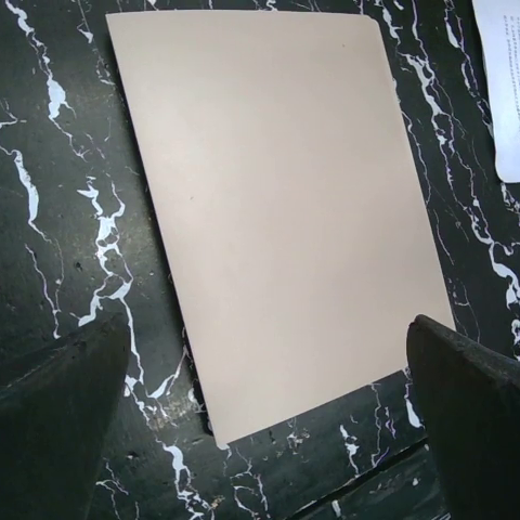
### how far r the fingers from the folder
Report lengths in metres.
Roughly 0.235 m

